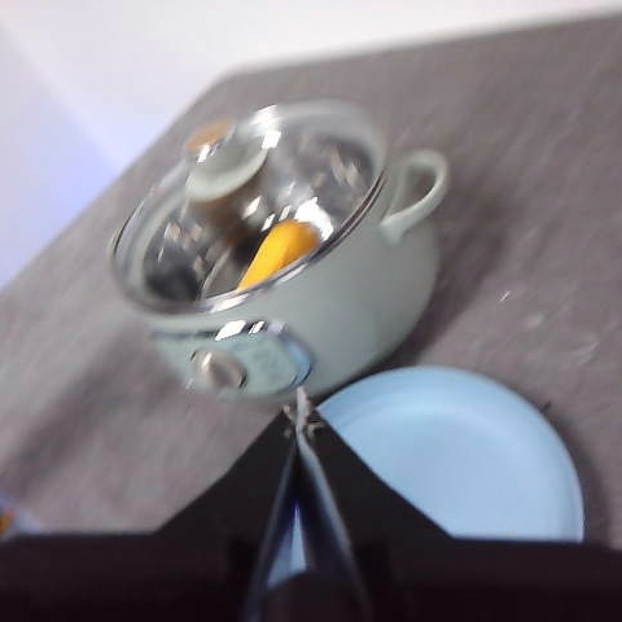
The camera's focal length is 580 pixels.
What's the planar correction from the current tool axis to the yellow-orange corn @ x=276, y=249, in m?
You'd move 0.018 meters to the left and 0.055 meters down.
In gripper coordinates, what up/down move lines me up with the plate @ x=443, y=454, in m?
The gripper's vertical error to the plate @ x=443, y=454, expressed in its own frame, is 0.155 meters down.
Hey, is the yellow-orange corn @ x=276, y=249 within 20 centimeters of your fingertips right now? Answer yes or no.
No
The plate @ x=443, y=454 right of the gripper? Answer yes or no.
Yes
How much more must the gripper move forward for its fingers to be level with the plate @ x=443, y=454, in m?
Roughly 0.208 meters ahead of the tips.
